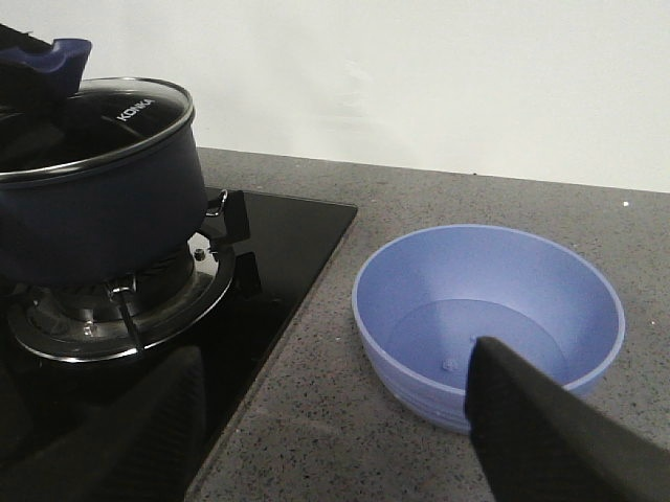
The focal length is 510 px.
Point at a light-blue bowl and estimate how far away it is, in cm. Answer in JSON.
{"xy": [443, 287], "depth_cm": 37.3}
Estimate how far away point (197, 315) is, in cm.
38.5
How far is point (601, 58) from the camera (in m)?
0.48
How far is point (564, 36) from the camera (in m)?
0.48
